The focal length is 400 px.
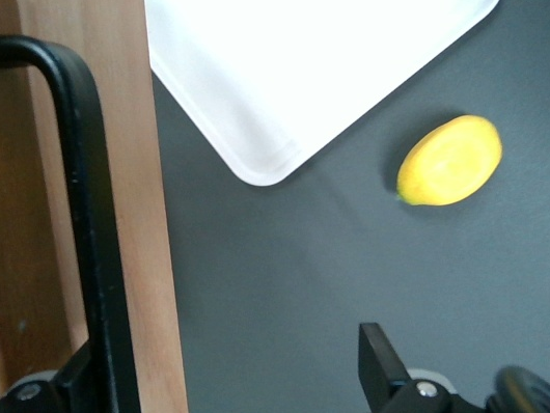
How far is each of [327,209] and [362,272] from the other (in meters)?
0.07

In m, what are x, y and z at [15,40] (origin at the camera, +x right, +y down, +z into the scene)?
(-0.073, -0.046, 0.107)

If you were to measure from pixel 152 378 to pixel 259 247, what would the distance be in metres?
0.22

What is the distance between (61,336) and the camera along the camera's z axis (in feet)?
0.48

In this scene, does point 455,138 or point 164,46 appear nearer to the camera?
point 455,138

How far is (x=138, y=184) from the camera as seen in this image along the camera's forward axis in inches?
7.19

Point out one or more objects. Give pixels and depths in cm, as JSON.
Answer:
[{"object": "handle", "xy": [82, 203], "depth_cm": 10.5}, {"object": "lemon", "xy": [449, 160], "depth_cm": 30.5}]

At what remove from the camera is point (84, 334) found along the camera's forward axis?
0.16 m

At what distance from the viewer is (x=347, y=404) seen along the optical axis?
0.42m

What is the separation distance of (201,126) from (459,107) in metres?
0.23

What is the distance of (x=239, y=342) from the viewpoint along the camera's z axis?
1.403ft

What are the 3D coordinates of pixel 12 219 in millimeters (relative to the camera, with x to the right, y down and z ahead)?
(-86, 4, 127)

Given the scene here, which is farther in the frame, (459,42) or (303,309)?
(303,309)

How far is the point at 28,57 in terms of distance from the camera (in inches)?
4.15

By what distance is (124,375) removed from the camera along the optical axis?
121 mm

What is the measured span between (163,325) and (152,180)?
7.2 cm

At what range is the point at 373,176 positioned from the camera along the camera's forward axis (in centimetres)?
36.0

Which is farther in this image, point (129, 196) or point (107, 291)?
point (129, 196)
